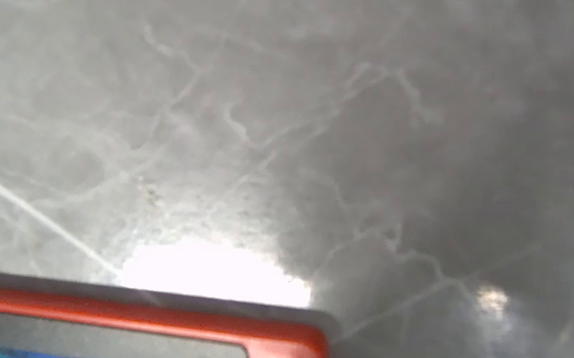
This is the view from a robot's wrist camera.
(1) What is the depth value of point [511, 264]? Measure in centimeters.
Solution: About 7.6 cm.
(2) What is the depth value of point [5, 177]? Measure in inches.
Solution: Roughly 3.4 in from the viewpoint.
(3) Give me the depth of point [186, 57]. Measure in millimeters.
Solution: It's about 73 mm away.
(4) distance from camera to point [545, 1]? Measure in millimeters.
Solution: It's about 62 mm away.
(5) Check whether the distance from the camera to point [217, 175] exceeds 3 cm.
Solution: Yes
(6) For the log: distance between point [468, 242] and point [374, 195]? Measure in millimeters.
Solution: It's about 17 mm.
